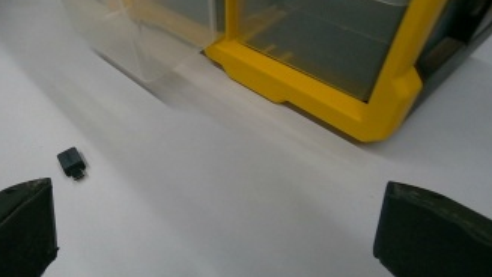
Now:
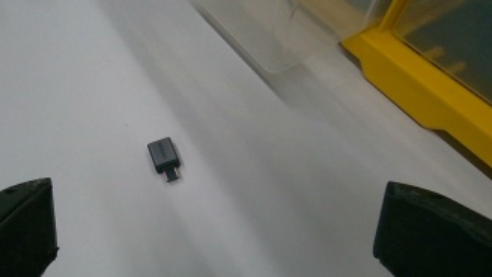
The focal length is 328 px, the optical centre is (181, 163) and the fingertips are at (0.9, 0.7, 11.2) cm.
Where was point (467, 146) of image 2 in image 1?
[304, 109]
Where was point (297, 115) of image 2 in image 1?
[179, 113]
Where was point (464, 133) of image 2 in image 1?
[300, 100]
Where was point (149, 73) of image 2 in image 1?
[58, 104]
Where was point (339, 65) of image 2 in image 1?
[209, 72]
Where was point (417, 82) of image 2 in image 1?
[260, 70]
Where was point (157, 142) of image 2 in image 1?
[64, 152]
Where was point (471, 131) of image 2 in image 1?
[302, 96]
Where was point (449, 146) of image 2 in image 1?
[293, 112]
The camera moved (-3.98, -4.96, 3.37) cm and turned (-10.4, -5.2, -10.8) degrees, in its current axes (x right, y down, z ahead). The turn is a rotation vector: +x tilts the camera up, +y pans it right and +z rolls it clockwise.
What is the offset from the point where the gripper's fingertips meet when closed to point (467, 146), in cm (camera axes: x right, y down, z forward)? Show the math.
Same point in image 1: (304, 109)
Lens distortion: small
Corrected for the turn = (304, 109) rotated by (10.4, 5.2, 10.8) degrees = (360, 72)
Parallax in x = 360 − 467 = -107 px
Pixels from centre = 360 − 181 = 179 px
Depth = (focal length × move right − pixels from centre × move ahead) / parallax = (328 × (-3.98) − 179 × 3.37) / (-107) = (-1305.44 − 603.23) / (-107) = -1908.67 / (-107) = 17.8 cm
Right of the camera ≈ 15.7 cm
Down from the camera ≈ -0.9 cm
From the fingertips = (right, down, depth) − fingertips = (15.7, -0.9, 17.8) − (0.9, 0.7, 11.2) = (14.8, -1.6, 6.6) cm
Between the fingers? no
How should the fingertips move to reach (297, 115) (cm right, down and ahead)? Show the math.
Same point in image 1: (179, 113)
Lens distortion: small
Corrected for the turn = (179, 113) rotated by (10.4, 5.2, 10.8) degrees = (225, 53)
Parallax in x = 225 − 297 = -72 px
Pixels from centre = 225 − 181 = 44 px
Depth = (focal length × move right − pixels from centre × move ahead) / parallax = (328 × (-3.98) − 44 × 3.37) / (-72) = (-1305.44 − 148.28) / (-72) = -1453.72 / (-72) = 20.2 cm
Right of the camera = (x − centre x) × depth / focal length = (297 − 181) × 20.2 / 328 = 7.1 cm
Down from the camera = (y − centre y) × depth / focal length = (115 − 163) × 20.2 / 328 = -3.0 cm
From the fingertips = (right, down, depth) − fingertips = (7.1, -3.0, 20.2) − (0.9, 0.7, 11.2) = (6.2, -3.7, 9.0) cm
Between the fingers? no
